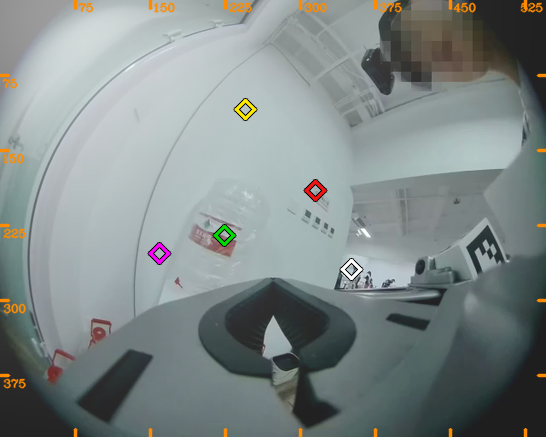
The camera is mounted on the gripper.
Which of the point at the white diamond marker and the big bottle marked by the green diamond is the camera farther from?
The point at the white diamond marker.

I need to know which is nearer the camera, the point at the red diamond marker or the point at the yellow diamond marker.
The point at the yellow diamond marker.

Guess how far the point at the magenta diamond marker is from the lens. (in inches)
16.7 inches.

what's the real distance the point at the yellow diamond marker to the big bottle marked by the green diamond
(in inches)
30.6 inches.

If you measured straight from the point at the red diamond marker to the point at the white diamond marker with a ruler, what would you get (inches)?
228.4 inches.

